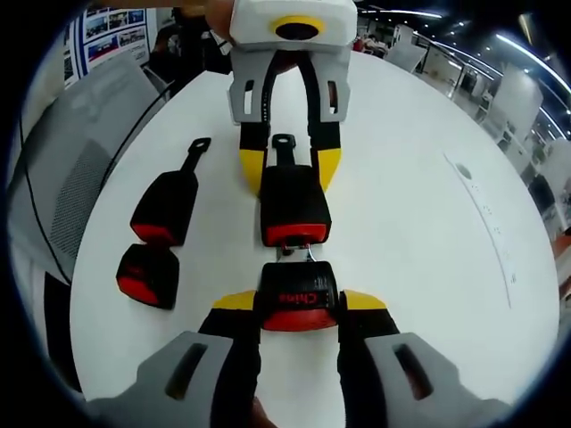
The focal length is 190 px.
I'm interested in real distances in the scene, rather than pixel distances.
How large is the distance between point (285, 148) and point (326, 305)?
0.164 metres

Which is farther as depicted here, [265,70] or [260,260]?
[260,260]

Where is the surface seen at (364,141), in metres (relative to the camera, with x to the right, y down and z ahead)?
(0.112, -0.107, 0.256)

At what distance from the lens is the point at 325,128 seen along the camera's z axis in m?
0.140

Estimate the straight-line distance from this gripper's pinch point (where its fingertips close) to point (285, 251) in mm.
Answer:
37

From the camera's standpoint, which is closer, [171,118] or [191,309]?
[191,309]

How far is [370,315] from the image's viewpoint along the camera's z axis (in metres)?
0.077

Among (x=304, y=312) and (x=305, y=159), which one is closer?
(x=304, y=312)

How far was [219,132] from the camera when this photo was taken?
0.248 metres

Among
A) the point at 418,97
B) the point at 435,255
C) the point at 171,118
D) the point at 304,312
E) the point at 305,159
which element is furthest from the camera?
the point at 418,97

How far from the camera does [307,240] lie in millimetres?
138

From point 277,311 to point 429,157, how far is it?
33.3 cm

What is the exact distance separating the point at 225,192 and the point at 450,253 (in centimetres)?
26.0

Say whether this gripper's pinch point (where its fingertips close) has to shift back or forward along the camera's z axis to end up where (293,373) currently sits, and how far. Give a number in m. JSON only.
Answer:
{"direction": "back", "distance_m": 0.030}

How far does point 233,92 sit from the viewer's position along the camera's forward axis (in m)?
0.115

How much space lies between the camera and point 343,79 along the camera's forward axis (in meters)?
0.117

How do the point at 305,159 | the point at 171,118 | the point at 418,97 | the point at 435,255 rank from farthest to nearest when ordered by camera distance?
1. the point at 418,97
2. the point at 171,118
3. the point at 305,159
4. the point at 435,255

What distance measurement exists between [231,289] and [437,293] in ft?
0.622

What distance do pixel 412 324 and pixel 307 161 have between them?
204mm

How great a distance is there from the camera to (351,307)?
8.6 centimetres

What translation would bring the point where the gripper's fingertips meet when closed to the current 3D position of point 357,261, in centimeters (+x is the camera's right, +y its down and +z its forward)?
(5.3, -2.0, 2.4)

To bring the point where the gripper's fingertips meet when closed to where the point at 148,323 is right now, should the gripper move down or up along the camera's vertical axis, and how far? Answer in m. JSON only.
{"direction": "down", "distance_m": 0.029}

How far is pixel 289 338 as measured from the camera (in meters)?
0.112

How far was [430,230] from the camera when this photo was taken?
17.2cm

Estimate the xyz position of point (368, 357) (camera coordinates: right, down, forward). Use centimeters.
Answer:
(2.8, 5.2, 4.8)

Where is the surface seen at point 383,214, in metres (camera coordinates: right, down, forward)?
(0.097, 0.002, 0.180)

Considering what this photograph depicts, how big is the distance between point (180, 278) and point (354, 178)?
0.668 ft
